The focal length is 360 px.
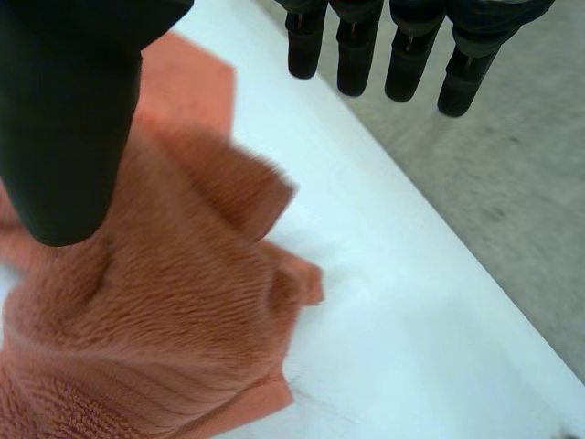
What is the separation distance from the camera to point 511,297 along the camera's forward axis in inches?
23.41

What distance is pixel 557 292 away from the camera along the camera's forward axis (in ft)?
1.824

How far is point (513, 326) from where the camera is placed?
1.727ft

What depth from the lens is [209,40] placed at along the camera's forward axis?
1.721 ft

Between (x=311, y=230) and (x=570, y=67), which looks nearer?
(x=311, y=230)

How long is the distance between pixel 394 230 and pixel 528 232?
0.257 m

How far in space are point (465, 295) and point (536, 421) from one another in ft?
0.509

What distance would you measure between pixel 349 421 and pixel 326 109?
52.6 centimetres

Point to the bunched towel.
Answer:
[155, 320]

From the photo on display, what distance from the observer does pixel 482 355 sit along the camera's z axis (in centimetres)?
40.9

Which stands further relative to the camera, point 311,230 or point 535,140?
point 535,140

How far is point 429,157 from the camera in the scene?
65.6 centimetres

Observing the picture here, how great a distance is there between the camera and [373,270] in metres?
0.385

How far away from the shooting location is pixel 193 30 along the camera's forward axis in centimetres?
51.4

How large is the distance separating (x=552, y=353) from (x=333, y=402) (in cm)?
49.4

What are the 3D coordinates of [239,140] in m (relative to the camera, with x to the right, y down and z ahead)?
(-0.055, -0.083, 0.392)

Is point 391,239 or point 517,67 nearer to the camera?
point 391,239

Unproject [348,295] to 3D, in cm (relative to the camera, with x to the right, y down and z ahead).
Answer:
(5.5, 7.3, 33.1)
